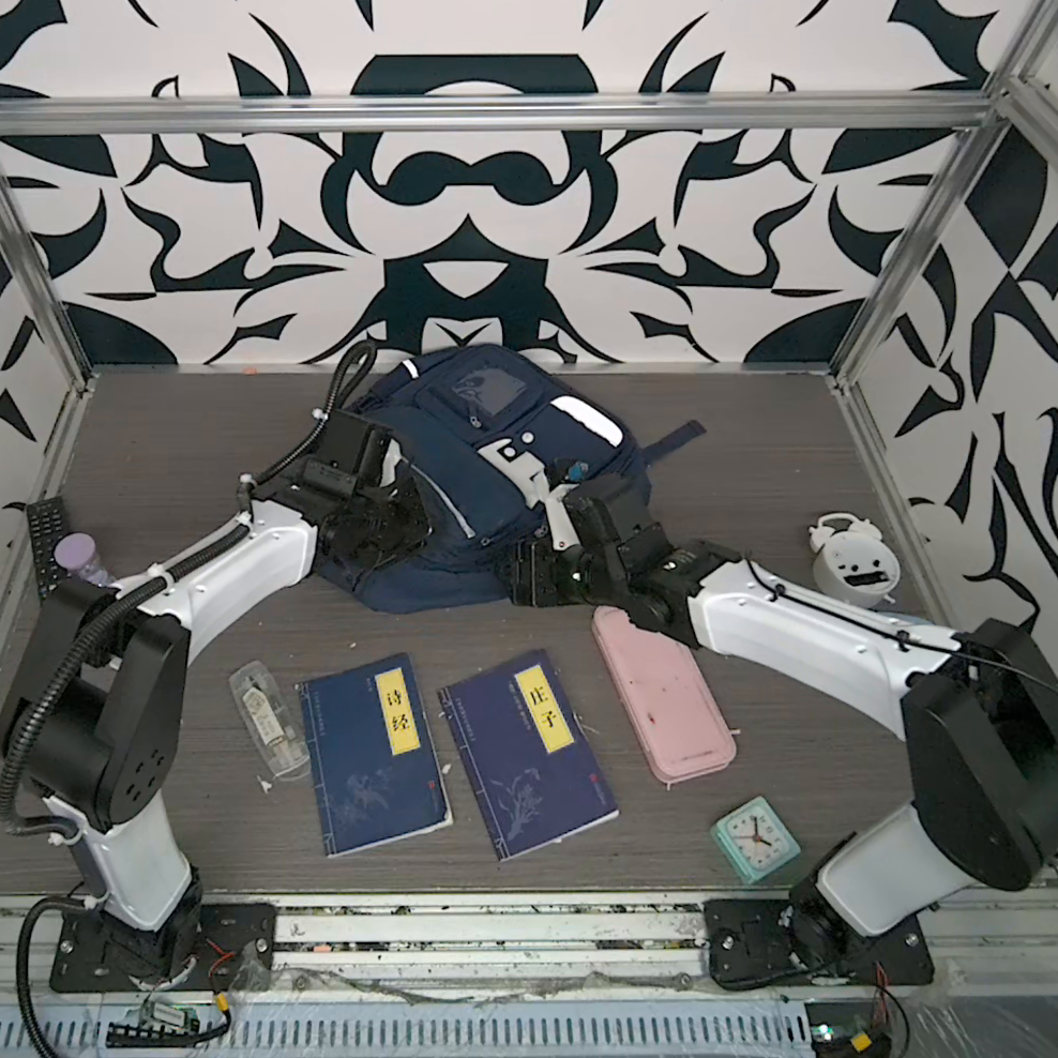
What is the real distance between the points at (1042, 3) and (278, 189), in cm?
87.8
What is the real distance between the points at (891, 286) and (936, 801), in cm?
87.3
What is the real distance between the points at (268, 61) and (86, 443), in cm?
60.4
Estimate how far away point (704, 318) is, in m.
1.228
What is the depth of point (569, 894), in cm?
78.8
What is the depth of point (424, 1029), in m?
0.718
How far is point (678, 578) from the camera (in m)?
0.644
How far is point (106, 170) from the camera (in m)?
1.025
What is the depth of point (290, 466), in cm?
73.6
